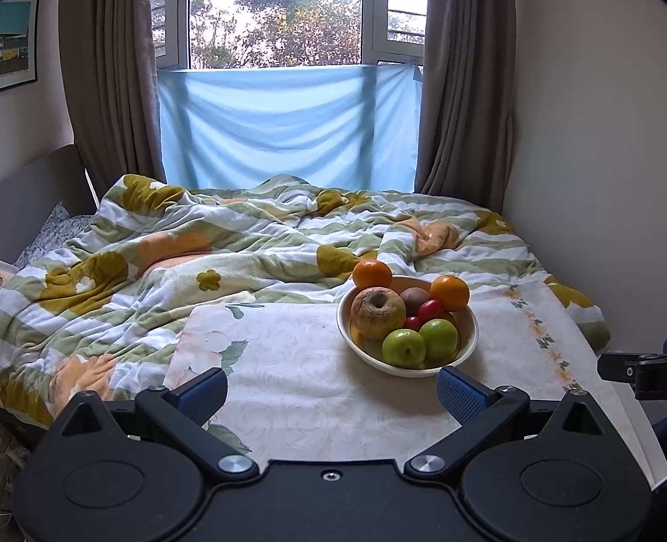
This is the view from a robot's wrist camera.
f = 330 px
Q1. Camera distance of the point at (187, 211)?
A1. Roughly 37.6 inches.

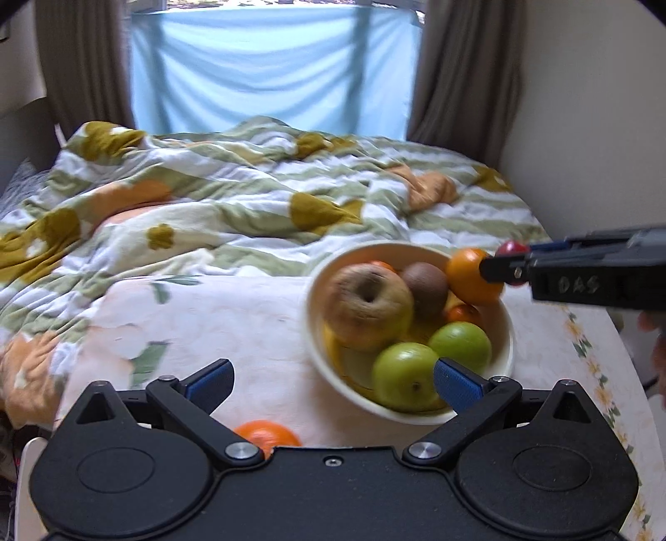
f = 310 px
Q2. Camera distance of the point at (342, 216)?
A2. Roughly 26.0 inches.

